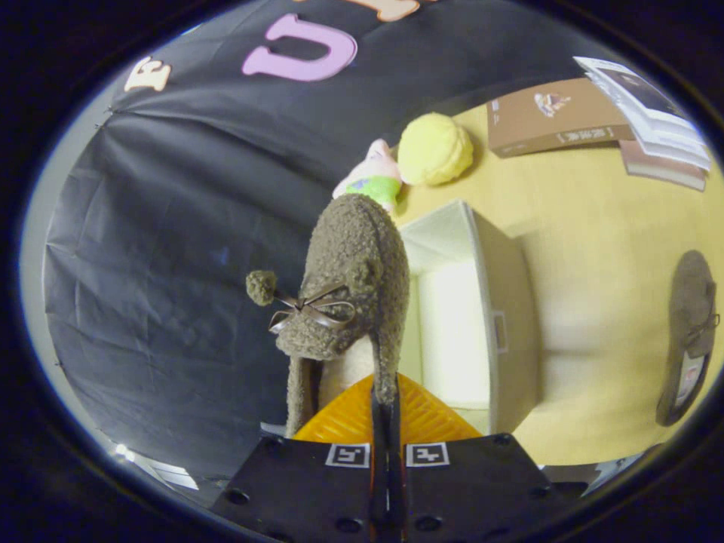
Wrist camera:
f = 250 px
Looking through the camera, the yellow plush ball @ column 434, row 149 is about 39.1 centimeters away.
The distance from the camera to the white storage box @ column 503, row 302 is 19.6 centimeters.
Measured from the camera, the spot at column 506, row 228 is 34.2 centimeters away.
